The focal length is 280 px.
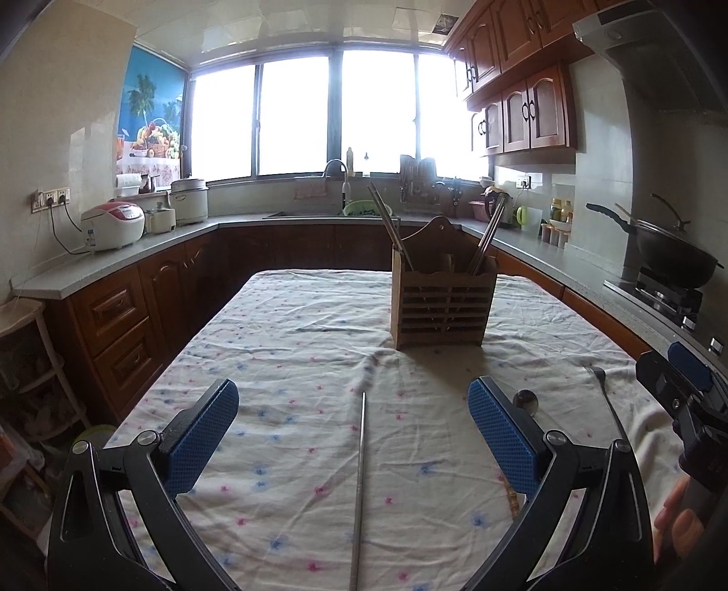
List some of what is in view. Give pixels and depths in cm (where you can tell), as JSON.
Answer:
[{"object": "slatted wooden utensil holder", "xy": [440, 303], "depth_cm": 36.7}, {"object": "wok", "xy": [674, 259]}, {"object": "rice cooker", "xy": [116, 225], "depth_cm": 84.1}, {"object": "sink", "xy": [309, 215]}, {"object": "single metal chopstick", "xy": [361, 478], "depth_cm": 19.8}, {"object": "table", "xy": [291, 328], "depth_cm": 44.0}]

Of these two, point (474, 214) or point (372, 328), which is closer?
point (372, 328)

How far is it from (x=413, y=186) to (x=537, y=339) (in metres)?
1.550

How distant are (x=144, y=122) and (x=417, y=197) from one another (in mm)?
2042

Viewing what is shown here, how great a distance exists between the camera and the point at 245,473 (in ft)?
0.634

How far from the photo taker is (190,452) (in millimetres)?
66

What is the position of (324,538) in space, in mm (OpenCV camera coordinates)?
(-19, 170, 145)

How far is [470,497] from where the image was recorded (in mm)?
171

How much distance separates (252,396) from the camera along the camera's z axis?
28.8 cm

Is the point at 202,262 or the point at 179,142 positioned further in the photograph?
the point at 179,142

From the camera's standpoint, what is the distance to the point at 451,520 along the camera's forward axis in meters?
0.153

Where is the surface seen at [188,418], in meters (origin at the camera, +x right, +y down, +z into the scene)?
(-0.052, 0.038, 0.073)

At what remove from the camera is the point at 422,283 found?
0.356 metres

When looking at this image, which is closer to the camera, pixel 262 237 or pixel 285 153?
pixel 262 237

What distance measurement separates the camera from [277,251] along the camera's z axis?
1.521m

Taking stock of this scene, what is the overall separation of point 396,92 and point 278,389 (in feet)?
7.632

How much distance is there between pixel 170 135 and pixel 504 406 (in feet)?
8.442

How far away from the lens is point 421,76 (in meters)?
1.707
